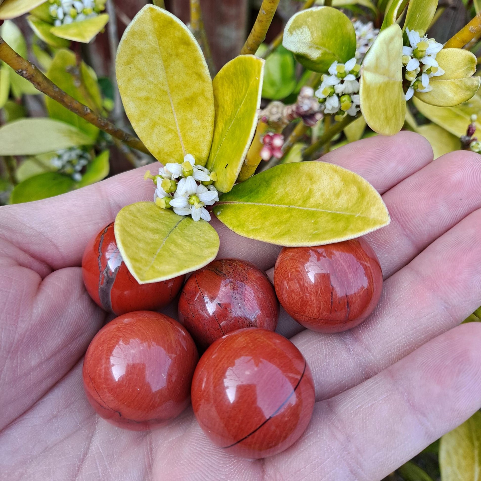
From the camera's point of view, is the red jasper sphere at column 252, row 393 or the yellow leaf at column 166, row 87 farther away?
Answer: The yellow leaf
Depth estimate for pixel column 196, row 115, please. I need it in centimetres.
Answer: 17.9 centimetres
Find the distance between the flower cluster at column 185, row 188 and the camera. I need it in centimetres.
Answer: 17.3 centimetres
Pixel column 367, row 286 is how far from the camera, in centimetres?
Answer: 16.8 centimetres
